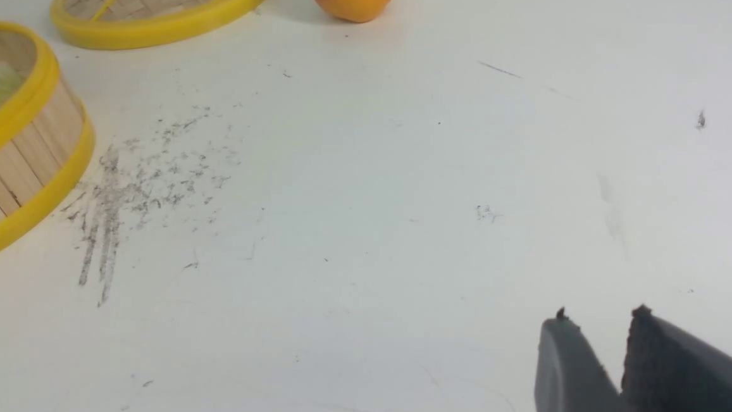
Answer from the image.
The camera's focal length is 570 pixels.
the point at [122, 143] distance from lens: 414 millimetres
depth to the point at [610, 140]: 340 millimetres
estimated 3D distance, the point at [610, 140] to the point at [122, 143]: 326 millimetres
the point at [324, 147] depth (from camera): 375 millimetres
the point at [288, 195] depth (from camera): 345 millimetres
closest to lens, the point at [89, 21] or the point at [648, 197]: the point at [648, 197]
